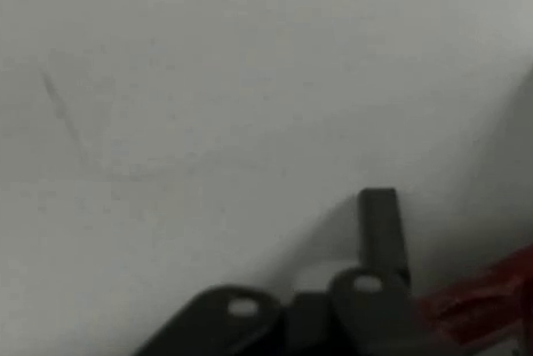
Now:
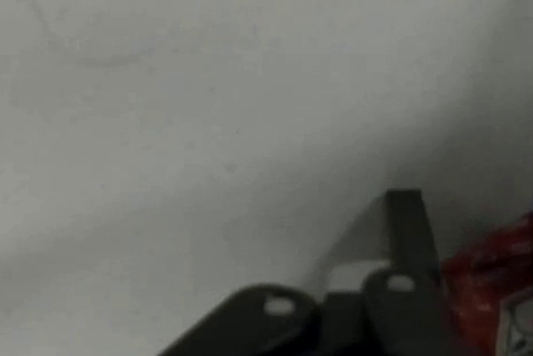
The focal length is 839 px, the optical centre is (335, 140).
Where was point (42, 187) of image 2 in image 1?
[50, 283]
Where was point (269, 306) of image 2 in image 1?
on the gripper
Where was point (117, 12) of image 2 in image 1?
[139, 134]
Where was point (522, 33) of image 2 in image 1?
[495, 180]
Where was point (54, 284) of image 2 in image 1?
out of view
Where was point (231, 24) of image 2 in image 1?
[238, 153]
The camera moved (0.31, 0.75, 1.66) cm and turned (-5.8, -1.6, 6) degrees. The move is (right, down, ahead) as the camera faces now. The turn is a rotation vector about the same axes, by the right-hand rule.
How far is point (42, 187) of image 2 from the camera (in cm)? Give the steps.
Match in image 1: (50, 283)
Lens distortion: small
With the camera's turn undone = (50, 283) rotated by (5.8, 1.6, -6) degrees = (91, 223)
Parallax in x = 91 - 42 = 49 px
Pixels from centre = 91 - 335 = -244 px
Depth = (focal length * move right - pixels from centre * move ahead) / parallax = (839 * 0.31 - (-244) * 1.66) / 49 = (260.09 - (-405.04)) / 49 = 665.13 / 49 = 13.6 cm
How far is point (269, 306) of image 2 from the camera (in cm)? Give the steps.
Match in image 1: it moves with the camera, so can't triangulate
Estimated depth: about 11.8 cm
